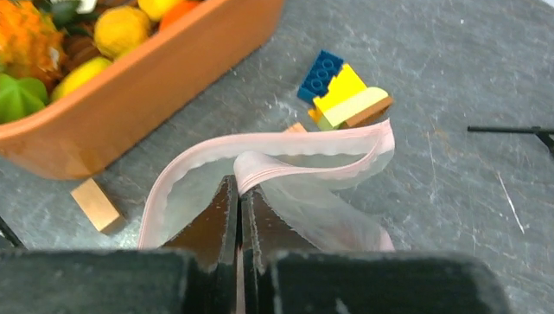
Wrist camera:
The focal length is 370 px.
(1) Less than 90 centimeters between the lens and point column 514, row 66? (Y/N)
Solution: Y
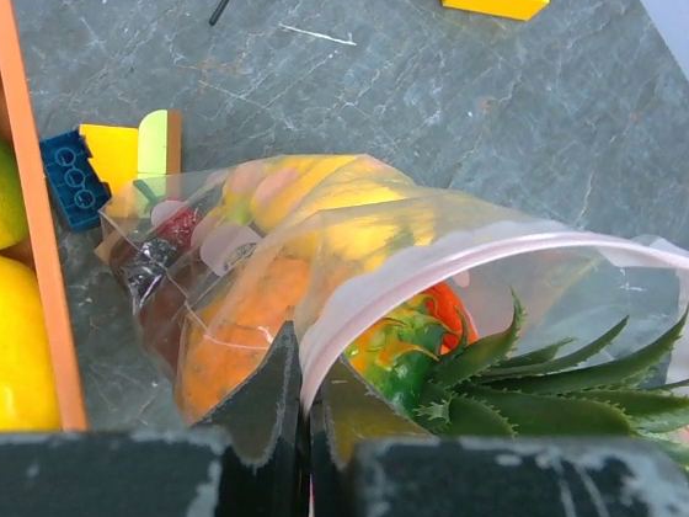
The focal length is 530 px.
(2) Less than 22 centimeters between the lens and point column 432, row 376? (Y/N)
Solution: Y
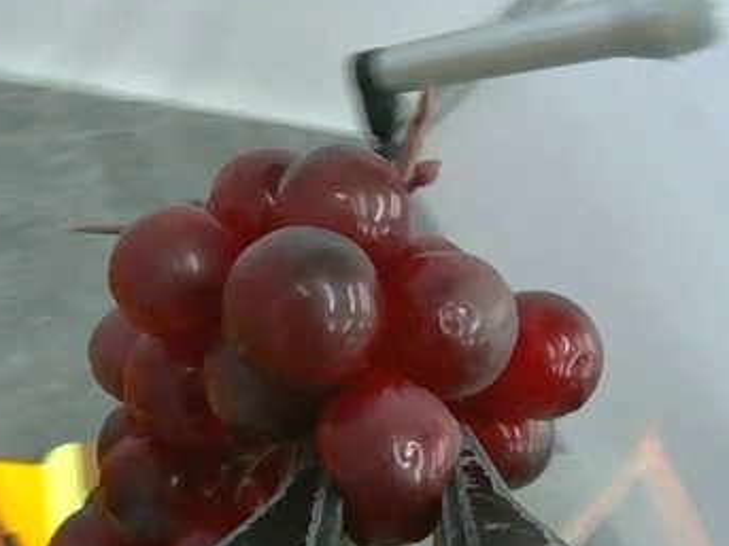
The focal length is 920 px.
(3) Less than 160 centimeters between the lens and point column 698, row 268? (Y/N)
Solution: Y
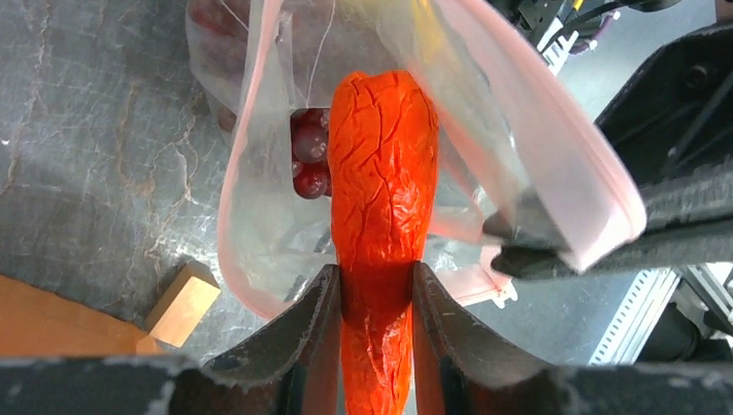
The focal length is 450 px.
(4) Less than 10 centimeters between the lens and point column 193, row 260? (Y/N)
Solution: N
